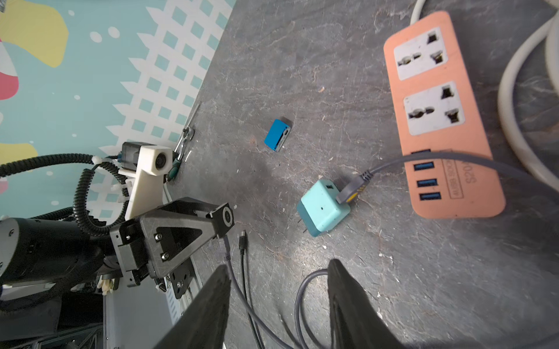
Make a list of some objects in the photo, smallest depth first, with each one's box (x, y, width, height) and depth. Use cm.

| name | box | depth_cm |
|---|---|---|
| orange power strip | [384, 11, 121, 208] | 15.5 |
| small blue box | [297, 179, 53, 58] | 20.6 |
| small blue box | [264, 119, 27, 33] | 29.1 |

